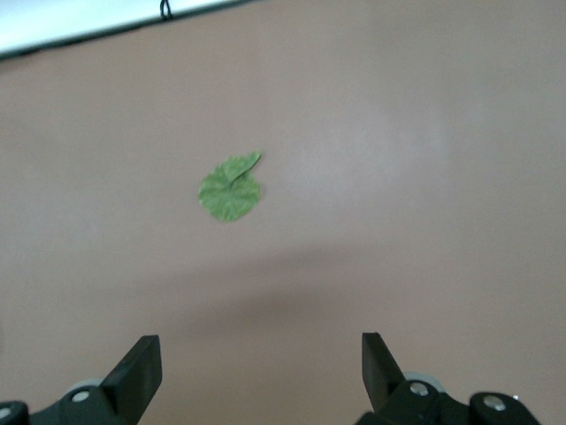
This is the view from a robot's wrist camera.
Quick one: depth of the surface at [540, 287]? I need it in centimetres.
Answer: 60.5 centimetres.
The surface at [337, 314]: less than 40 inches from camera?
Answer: Yes.
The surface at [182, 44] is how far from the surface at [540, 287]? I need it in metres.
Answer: 0.794 metres.
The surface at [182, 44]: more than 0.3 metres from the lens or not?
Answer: Yes.
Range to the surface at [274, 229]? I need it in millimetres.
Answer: 641 millimetres.
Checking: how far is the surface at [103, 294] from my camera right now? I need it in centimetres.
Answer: 67.4 centimetres.
